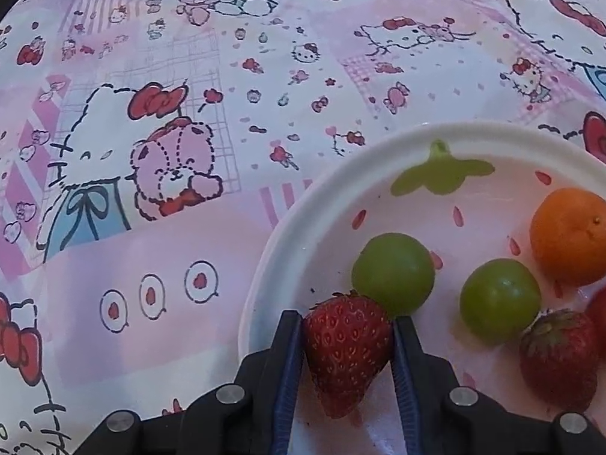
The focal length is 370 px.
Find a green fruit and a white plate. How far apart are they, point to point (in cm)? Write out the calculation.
Green fruit: pixel (392, 274), depth ≈ 13.0 cm
White plate: pixel (281, 231), depth ≈ 13.6 cm
Offset in the image plane ≈ 4.3 cm
Depth offset = 13.6 - 13.0 = 0.6 cm
Total distance = √(offset in the image plane² + depth offset²) = √(4.3² + 0.6²) = 4.3 cm
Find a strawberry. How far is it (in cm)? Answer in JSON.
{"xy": [345, 361], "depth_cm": 10.2}
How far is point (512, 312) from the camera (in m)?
0.12
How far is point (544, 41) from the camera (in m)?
0.21
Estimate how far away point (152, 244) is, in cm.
14.1
